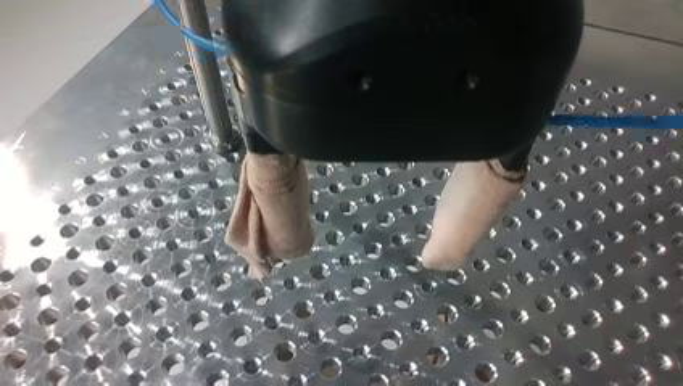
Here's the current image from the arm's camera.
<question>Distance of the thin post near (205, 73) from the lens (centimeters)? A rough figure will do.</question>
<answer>Approximately 23cm.</answer>
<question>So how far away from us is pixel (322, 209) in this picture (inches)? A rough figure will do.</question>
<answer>Approximately 10in.</answer>
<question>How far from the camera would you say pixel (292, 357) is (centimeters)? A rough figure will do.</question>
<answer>Approximately 21cm.</answer>
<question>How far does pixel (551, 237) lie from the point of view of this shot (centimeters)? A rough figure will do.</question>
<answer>Approximately 24cm.</answer>
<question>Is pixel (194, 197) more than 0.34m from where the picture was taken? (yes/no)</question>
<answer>No.</answer>
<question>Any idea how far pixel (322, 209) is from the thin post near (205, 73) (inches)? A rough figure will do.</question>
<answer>Approximately 3in.</answer>
